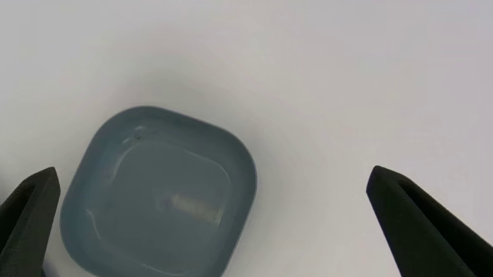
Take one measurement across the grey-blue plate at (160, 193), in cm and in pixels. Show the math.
Physical size ≈ 13.6 cm
Edges: (78, 168), (238, 237)
Size in pixels = √((238 - 78)² + (237 - 168)²) = 174 px
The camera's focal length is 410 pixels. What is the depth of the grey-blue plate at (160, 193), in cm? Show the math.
Distance from the camera = focal length × physical size / size in pixels = 410 × 13.6 / 174 = 32.0 cm
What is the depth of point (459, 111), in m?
0.30
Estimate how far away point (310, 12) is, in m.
0.34
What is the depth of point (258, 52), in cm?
34.1
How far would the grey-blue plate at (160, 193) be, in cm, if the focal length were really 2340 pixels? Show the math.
Distance from the camera = focal length × physical size / size in pixels = 2340 × 13.6 / 174 = 182.9 cm
